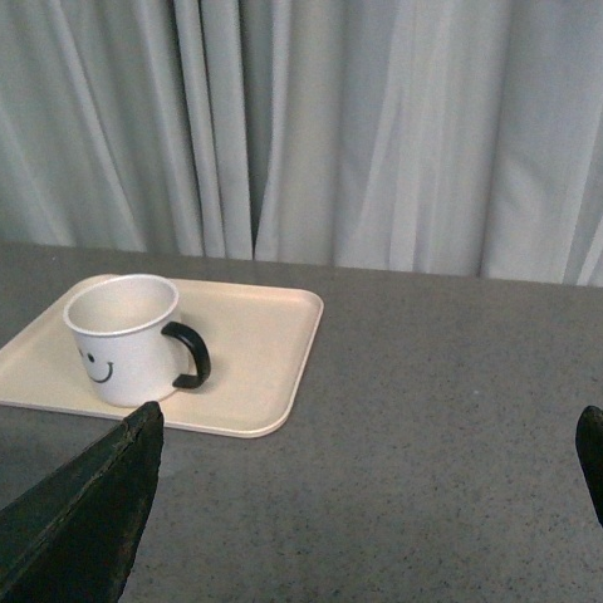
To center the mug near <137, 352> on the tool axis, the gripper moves 16.6 centimetres to the left and 16.6 centimetres down.
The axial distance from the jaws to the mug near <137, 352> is 25.8 centimetres.
